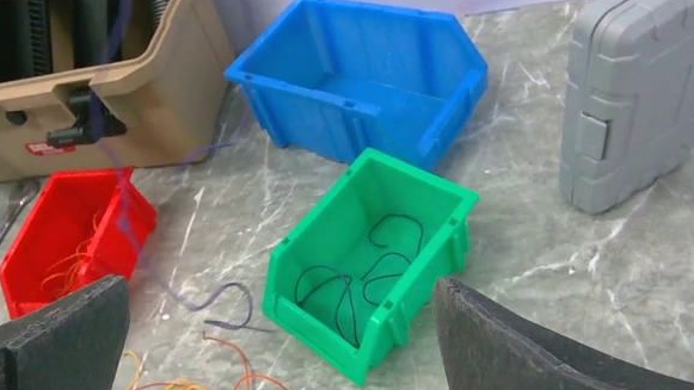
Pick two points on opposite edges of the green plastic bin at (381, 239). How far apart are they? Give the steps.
Actual size ≈ 18.4 cm
Opposite edges: (304, 343), (433, 174)
Size in pixels = √((433 - 304)² + (343 - 174)²) = 213 px
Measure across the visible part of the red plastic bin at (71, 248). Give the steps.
Actual size ≈ 16.4 cm
Opposite edges: (5, 256), (150, 205)
Size in pixels = √((150 - 5)² + (256 - 205)²) = 154 px
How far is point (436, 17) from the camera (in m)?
0.527
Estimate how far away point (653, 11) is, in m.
0.326
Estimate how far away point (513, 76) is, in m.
0.601
